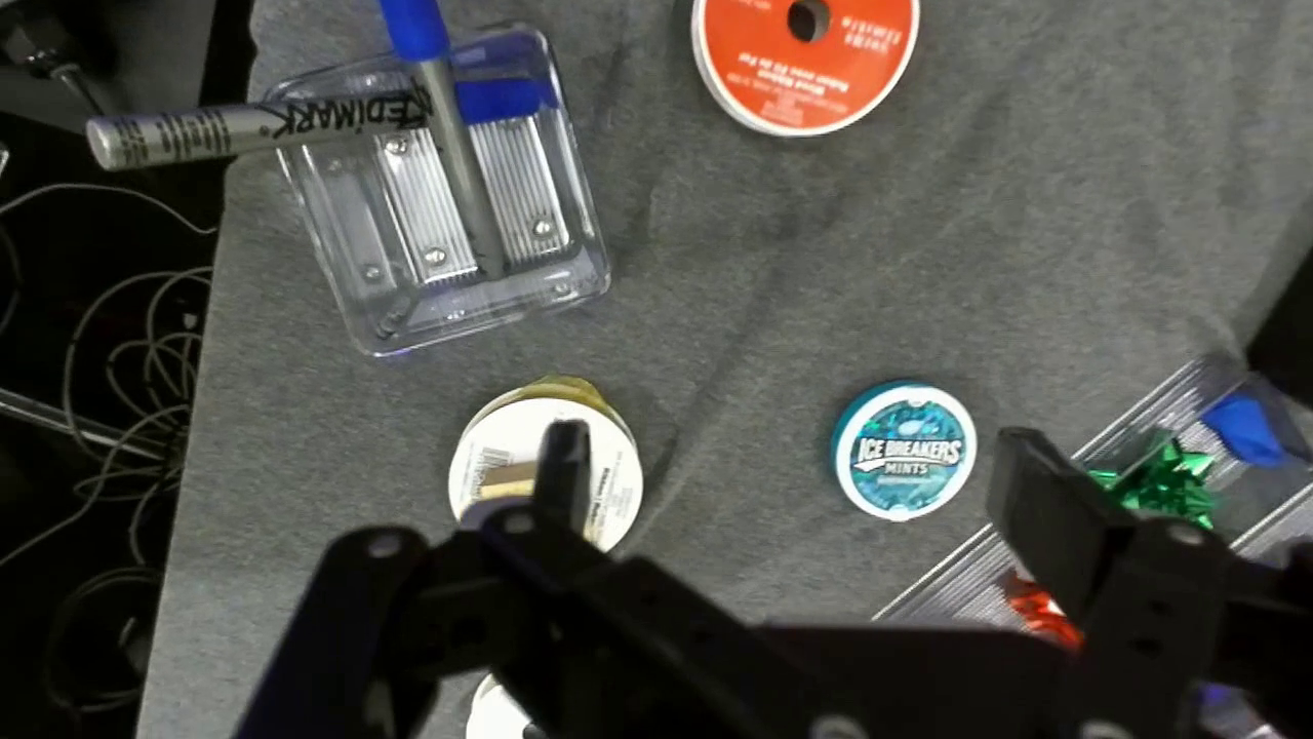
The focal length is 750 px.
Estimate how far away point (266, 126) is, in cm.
23.9
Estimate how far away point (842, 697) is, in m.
0.073
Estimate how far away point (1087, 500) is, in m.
0.128
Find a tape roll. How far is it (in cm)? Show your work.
Pixel: (800, 60)
Endpoints: (698, 68), (905, 68)
Apparent span = 905 - 698 = 207 px
True span ≈ 9.7 cm
Depth = focal length * true span / apparent span = 750 * 9.7 / 207 = 35.1 cm
